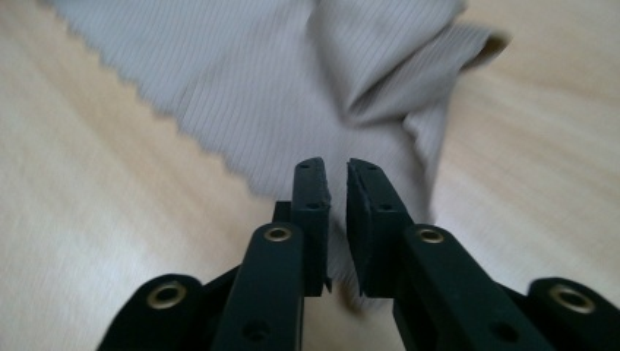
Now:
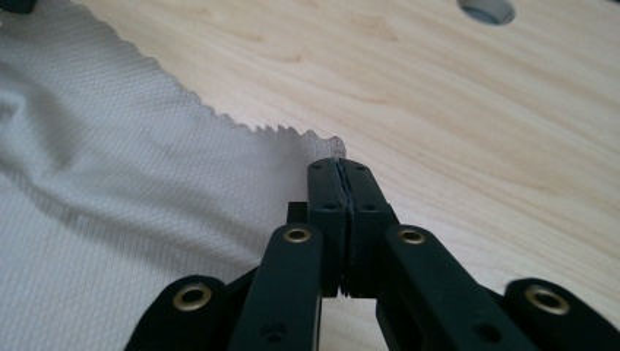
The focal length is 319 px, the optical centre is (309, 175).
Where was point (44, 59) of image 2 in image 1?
out of view
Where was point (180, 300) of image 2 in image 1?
on the gripper
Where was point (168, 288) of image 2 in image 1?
on the gripper
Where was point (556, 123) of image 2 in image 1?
out of view
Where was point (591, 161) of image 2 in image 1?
out of view
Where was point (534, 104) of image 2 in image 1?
out of view
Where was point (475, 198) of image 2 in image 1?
out of view
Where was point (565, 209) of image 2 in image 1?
out of view
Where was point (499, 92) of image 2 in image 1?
out of view
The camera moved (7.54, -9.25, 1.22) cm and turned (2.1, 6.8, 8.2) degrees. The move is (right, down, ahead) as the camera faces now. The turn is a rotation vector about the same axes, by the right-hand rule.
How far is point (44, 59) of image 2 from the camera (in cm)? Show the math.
In image 1: out of view, so can't triangulate
Depth by eye ≈ 17.4 cm
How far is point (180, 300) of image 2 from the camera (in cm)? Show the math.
In image 1: it moves with the camera, so can't triangulate
Depth by eye ≈ 5.8 cm
